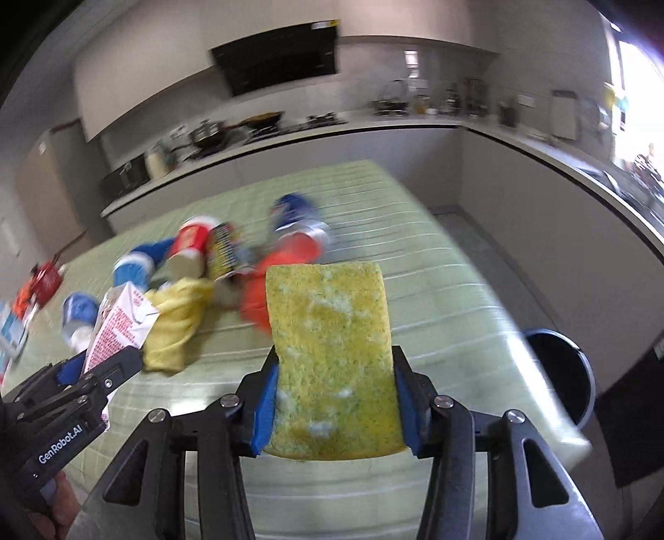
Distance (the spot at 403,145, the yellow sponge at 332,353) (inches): 69.8
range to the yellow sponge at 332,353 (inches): 4.1
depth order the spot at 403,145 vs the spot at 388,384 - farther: spot at 403,145
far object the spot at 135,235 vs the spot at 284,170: spot at 284,170
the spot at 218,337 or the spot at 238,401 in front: spot at 238,401
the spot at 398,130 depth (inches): 56.0
